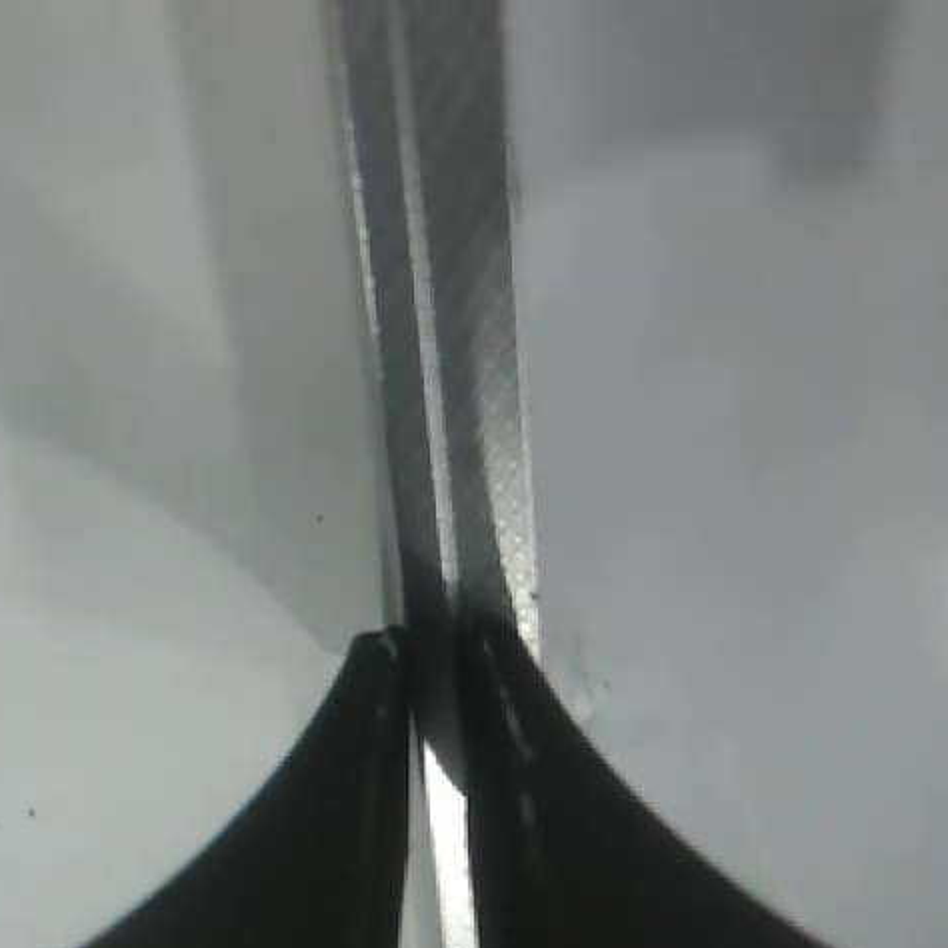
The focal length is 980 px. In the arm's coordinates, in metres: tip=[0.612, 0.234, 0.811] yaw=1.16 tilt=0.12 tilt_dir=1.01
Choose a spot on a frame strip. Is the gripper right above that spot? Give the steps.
Frame strip: at (461, 301)
Where the gripper would land: (425, 652)
Offset right in the picture ≈ 0.004 m
Offset up in the picture ≈ 0.050 m
Picture right, in the arm's axes = (cos(yaw), sin(yaw)) = (cos(1.16), sin(1.16)) = (0.399, 0.917)
Picture up, in the arm's axes = (-sin(yaw), cos(yaw)) = (-0.917, 0.399)
Move = offset right * picture right + offset up * picture up = 0.004 * (0.399, 0.917) + 0.050 * (-0.917, 0.399) = (-0.044, 0.024) m
New position = tip + move = (0.612, 0.234) + (-0.044, 0.024) = (0.568, 0.258) m
Length of the move = sqrt((-0.044)^2 + 0.024^2) = 0.050 m
Lined up (within 0.02 m)? 0.050 >= 0.02, so no
